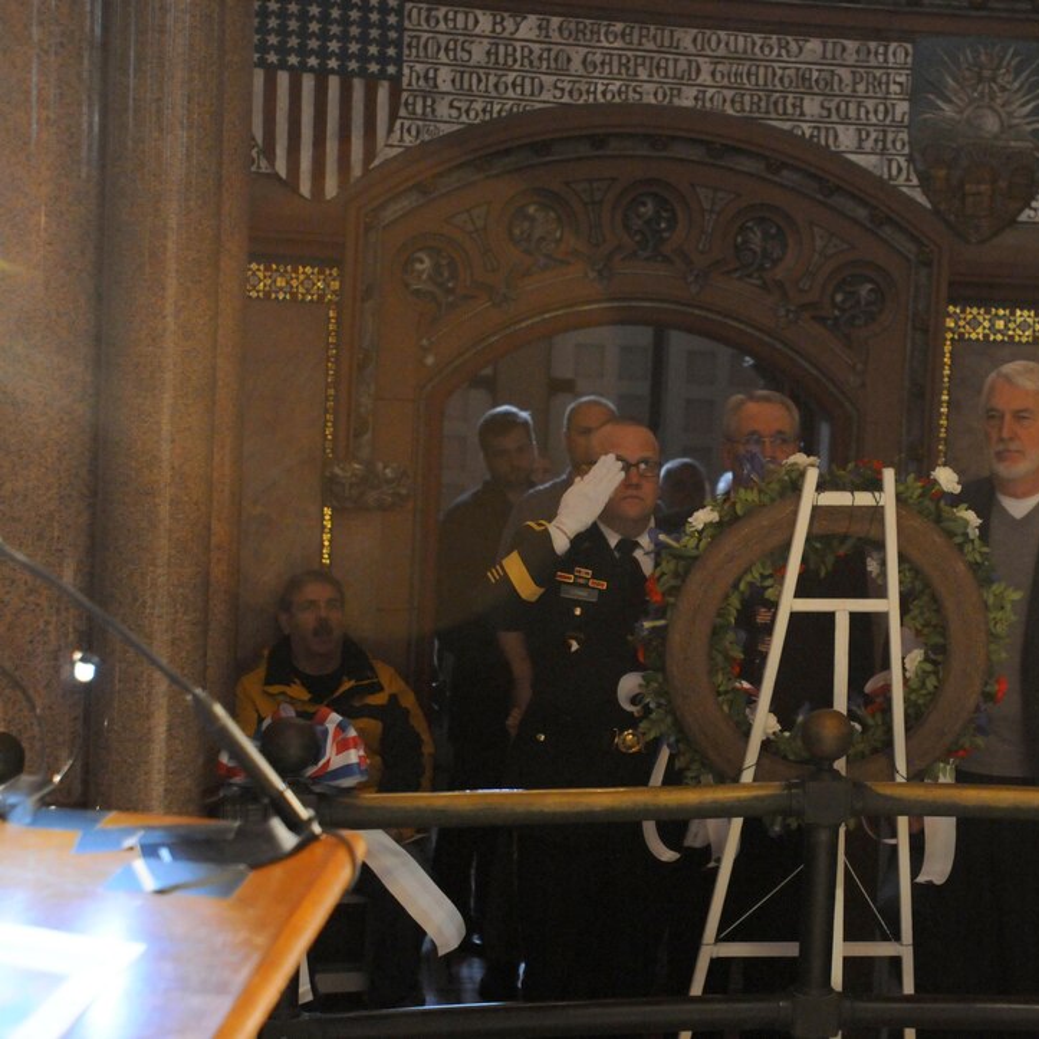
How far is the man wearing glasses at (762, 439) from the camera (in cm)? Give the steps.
Edges: (750, 391), (750, 484)
Real span ≈ 31.3 cm
Span in pixels = 484 − 391 = 93 px
Focal length ≈ 1920 px
Depth = focal length × real span / span in pixels = 1920 × 31.3 / 93 = 646.2 cm
